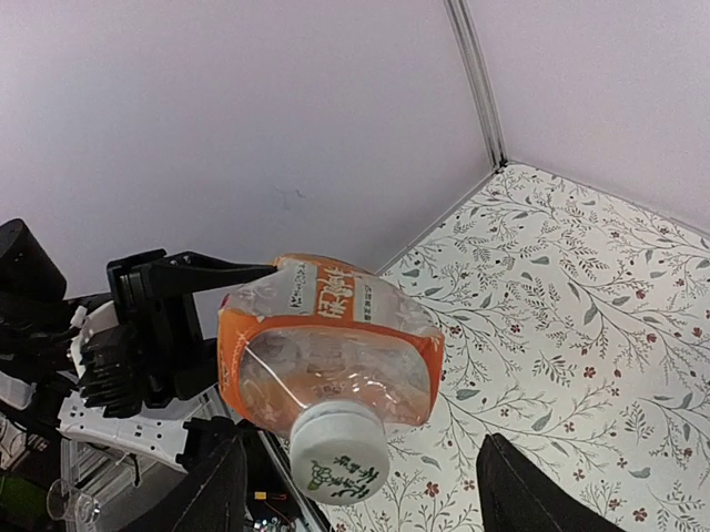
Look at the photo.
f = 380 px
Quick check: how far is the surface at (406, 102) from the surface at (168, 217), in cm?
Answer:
45.0
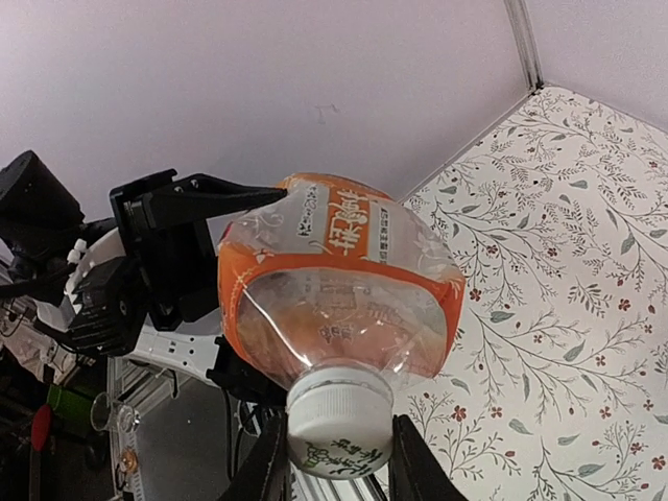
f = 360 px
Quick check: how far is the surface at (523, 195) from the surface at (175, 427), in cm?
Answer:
75.6
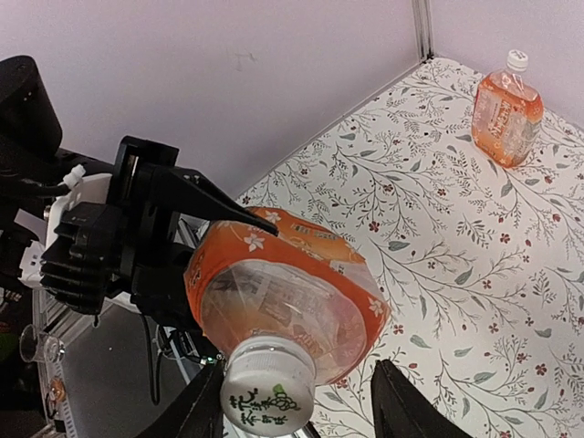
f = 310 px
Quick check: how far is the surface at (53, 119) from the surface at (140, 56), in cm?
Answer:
31.8
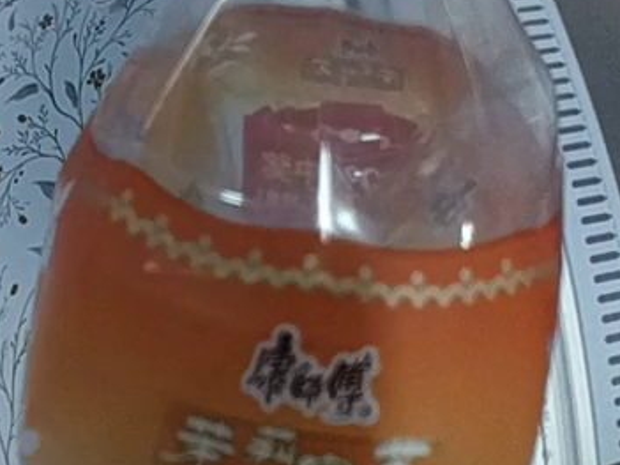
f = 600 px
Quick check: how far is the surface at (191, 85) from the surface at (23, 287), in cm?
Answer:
35.9
